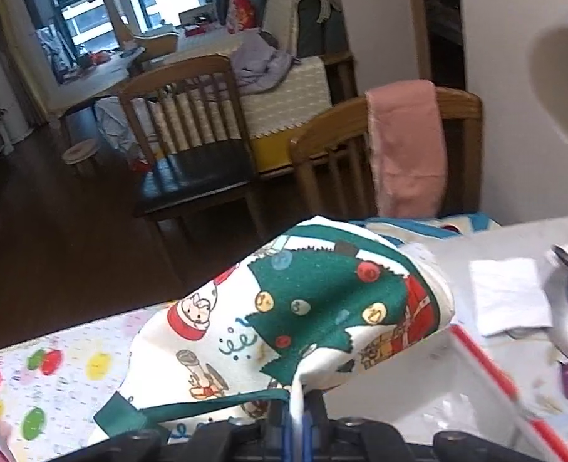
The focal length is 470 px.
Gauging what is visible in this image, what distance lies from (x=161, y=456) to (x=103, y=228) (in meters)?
2.466

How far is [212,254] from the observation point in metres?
1.884

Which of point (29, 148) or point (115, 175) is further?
point (29, 148)

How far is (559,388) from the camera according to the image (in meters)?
0.399

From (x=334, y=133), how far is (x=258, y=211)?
0.662 m

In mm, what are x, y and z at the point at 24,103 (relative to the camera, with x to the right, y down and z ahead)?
(-2668, -1390, 4194)

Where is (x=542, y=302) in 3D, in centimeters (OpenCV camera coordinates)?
(29.7, 7.5, 47.4)

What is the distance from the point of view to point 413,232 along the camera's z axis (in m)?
0.973

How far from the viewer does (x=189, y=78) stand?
5.479 feet

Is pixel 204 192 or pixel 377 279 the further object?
pixel 204 192

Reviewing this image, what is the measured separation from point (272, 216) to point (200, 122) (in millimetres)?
496

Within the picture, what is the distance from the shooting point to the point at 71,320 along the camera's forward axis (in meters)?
1.830

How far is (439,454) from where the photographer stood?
0.081m

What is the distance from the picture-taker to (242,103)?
1739 mm

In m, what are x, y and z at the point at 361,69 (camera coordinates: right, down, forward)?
(0.331, -0.714, 1.945)

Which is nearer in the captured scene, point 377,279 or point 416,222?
point 377,279

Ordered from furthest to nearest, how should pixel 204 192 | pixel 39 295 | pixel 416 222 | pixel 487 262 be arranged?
pixel 39 295 > pixel 204 192 > pixel 416 222 > pixel 487 262

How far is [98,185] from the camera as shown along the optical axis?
9.181ft

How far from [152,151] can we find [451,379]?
1604 millimetres

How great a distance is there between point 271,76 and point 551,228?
1.392 m

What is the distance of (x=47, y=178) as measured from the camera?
315.4 centimetres

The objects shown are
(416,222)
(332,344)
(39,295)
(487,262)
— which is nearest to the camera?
(332,344)

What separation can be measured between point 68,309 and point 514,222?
177.9 centimetres
